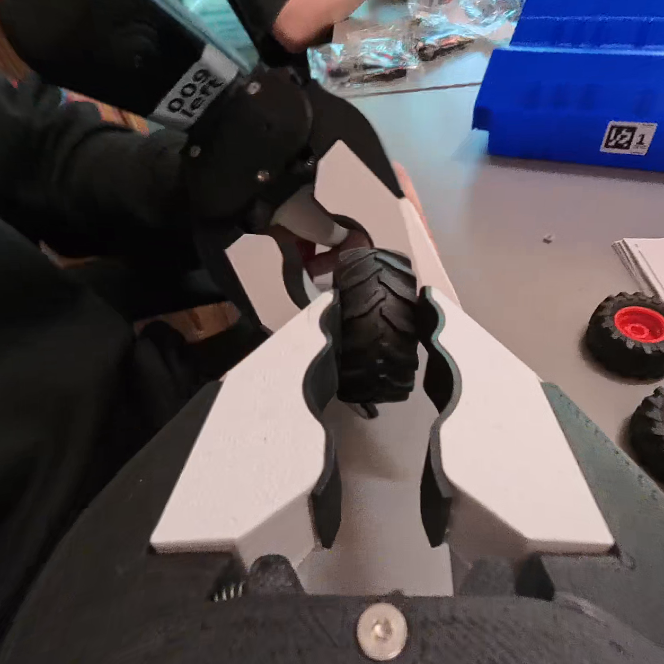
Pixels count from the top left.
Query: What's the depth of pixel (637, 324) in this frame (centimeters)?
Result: ~25.1 centimeters
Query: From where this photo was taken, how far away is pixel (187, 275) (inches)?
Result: ~15.7 inches
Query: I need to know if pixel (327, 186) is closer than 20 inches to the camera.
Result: Yes
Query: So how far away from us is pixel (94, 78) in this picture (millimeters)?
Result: ~154 millimeters
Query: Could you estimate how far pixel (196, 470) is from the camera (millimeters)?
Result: ~76 millimeters
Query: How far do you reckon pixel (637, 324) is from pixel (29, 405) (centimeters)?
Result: ~36.4 centimeters
